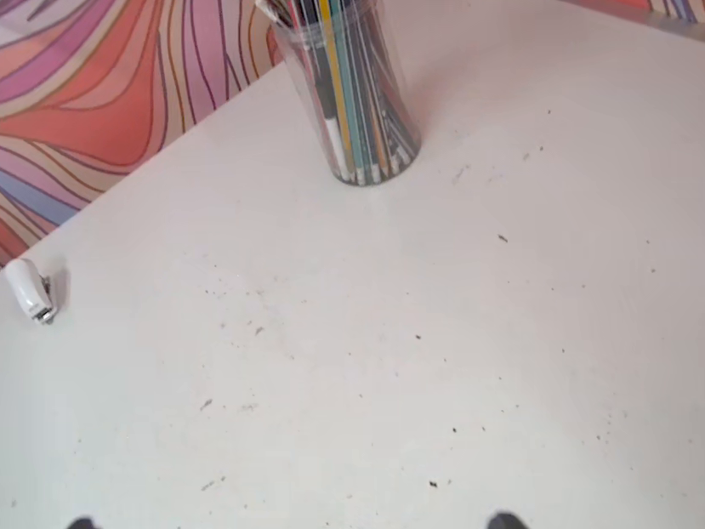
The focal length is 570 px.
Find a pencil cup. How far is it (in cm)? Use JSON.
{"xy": [337, 56], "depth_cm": 41.8}
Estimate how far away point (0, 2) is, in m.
0.583
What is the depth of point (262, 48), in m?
0.728
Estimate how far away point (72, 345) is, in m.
0.516
